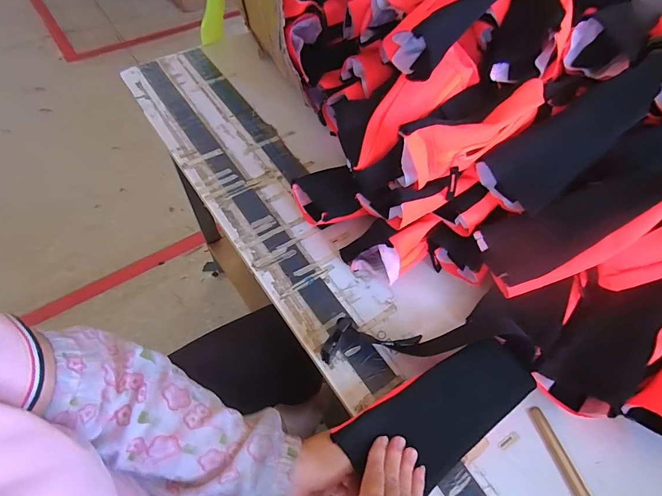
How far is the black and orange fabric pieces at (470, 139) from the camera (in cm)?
49.2
